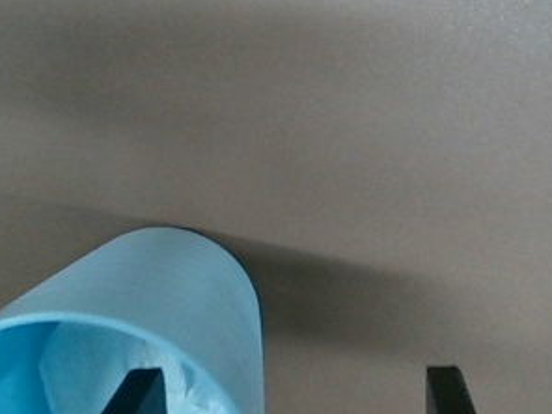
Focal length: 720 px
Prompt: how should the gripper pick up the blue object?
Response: pinch its wall near the open rim, gently

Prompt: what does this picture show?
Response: a light blue cup-like container with something pale inside, on a plain greyish-brown surface, with two dark gripper tips at the bottom edge.

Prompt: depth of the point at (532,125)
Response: about 201 mm

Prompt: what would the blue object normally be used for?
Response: holding things inside it

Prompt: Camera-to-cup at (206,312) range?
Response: about 172 mm

